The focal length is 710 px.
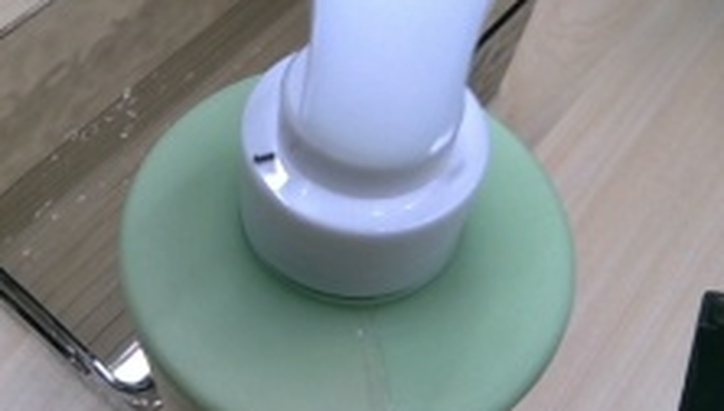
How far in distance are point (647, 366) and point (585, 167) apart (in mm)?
106

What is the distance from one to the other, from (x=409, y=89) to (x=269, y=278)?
0.134 feet

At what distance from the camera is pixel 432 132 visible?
8.8 centimetres

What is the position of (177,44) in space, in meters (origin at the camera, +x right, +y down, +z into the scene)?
(-0.100, -0.087, 0.382)

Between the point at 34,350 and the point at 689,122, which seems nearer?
the point at 34,350

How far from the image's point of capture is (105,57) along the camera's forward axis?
13.37 inches

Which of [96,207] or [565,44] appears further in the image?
[565,44]

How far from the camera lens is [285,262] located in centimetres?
10.3

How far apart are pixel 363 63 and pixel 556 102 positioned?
0.33 metres

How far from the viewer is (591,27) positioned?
1.420 feet

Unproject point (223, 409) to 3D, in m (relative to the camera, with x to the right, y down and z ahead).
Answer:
(-0.021, 0.031, 0.103)

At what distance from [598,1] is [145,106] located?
26.9 centimetres

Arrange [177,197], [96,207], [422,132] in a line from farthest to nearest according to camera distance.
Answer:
[96,207] > [177,197] > [422,132]

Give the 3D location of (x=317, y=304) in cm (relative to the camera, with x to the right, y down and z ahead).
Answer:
(-0.7, 1.5, 10.9)

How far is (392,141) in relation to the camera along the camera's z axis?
8.7 cm

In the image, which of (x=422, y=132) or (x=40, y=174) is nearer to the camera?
(x=422, y=132)

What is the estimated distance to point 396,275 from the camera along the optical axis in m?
0.10

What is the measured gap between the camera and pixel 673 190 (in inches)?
14.68

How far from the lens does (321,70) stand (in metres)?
0.09

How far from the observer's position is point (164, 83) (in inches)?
14.65

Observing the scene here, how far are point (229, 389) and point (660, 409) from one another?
25.6cm

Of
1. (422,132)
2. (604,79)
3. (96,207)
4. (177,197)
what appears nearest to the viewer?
(422,132)

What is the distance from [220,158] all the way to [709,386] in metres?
0.08
